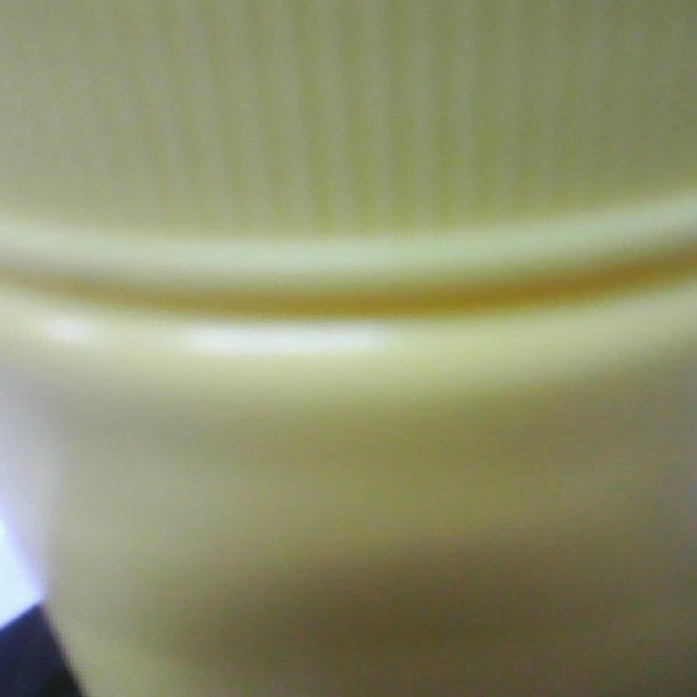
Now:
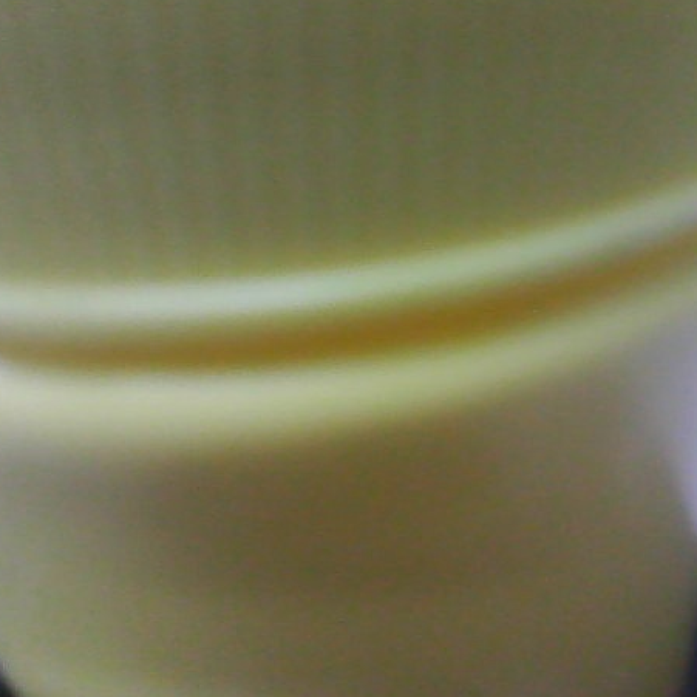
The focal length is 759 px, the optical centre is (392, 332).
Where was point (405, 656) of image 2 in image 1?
out of view
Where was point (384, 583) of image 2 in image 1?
out of view
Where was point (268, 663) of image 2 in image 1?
out of view
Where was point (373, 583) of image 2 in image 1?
out of view
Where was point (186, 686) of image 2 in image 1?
on the gripper
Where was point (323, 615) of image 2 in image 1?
out of view
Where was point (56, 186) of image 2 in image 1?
out of view
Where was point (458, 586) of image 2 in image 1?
out of view
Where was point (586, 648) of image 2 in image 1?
out of view
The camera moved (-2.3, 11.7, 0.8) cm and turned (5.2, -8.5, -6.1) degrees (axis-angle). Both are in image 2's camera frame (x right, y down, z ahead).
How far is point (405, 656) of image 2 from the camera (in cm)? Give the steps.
Same point in image 1: out of view, so can't triangulate
Depth by eye ≈ 18.6 cm
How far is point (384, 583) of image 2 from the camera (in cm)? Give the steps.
Same point in image 1: out of view, so can't triangulate
Depth by eye ≈ 20.7 cm
